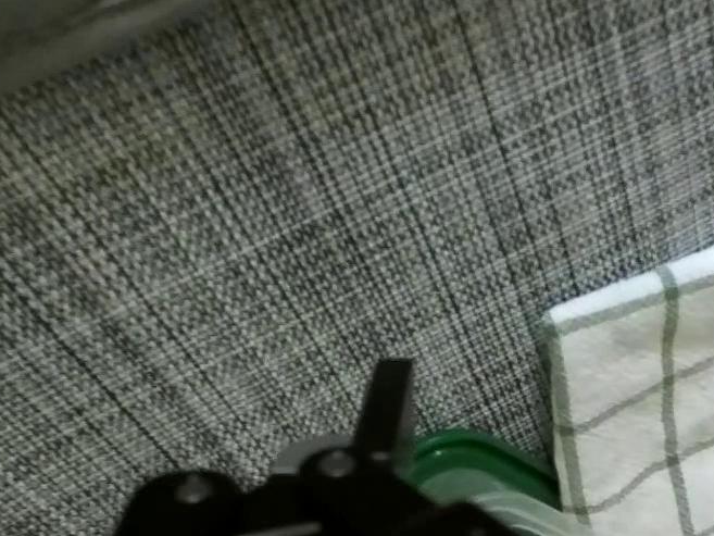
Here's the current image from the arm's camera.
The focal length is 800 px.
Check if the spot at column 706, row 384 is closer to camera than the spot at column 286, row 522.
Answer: nope
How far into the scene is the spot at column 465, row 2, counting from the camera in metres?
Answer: It's 0.184 m away.
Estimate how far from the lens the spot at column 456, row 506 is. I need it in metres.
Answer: It's about 0.097 m away.
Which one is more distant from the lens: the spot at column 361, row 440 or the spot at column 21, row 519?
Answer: That would be the spot at column 21, row 519.
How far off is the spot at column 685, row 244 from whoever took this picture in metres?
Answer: Maybe 0.238 m.
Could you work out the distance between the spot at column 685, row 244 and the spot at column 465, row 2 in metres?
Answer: Roughly 0.108 m in a straight line.
